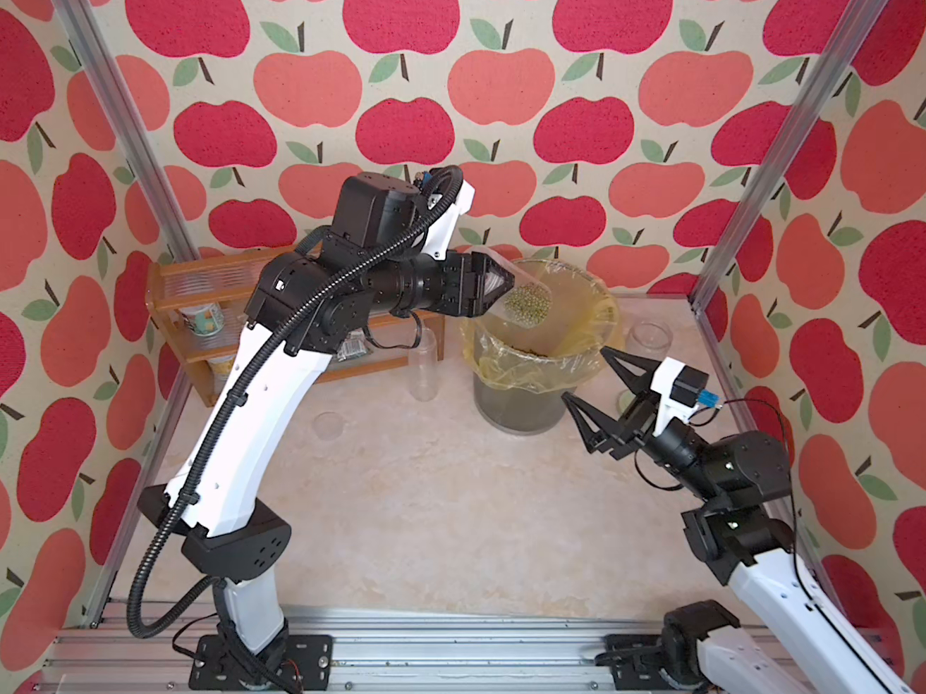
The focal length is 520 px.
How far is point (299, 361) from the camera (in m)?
0.41
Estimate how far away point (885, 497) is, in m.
0.76
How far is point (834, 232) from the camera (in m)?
0.86
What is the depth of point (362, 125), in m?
0.96
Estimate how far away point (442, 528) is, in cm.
88.6
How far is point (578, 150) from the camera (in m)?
1.00
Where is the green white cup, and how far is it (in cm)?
(206, 320), 92.8 cm
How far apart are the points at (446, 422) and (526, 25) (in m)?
0.71
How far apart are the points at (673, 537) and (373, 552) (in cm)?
50.5
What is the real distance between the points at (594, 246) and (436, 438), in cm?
56.9
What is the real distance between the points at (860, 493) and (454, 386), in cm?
68.5
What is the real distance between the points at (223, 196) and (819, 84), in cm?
110.2
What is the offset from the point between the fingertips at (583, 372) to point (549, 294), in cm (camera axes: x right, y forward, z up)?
-4.0, 1.1, 9.9
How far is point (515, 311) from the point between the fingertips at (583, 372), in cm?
11.4
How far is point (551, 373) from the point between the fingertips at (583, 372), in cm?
14.0
